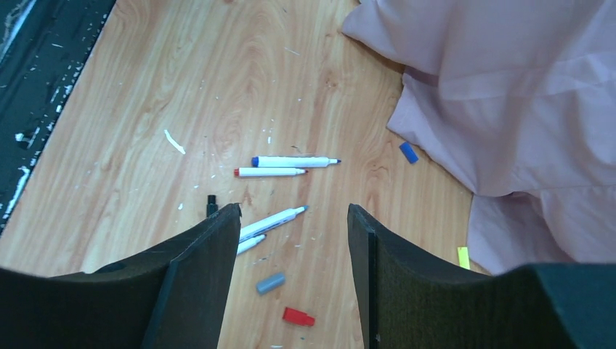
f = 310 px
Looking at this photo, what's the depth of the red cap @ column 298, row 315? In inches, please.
12.9 inches

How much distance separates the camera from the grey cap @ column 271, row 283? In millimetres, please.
330 millimetres

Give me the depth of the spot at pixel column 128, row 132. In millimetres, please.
328 millimetres

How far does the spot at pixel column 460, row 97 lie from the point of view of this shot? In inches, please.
15.9 inches

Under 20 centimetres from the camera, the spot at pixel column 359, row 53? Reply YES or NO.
NO

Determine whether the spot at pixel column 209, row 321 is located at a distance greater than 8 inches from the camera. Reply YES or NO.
NO

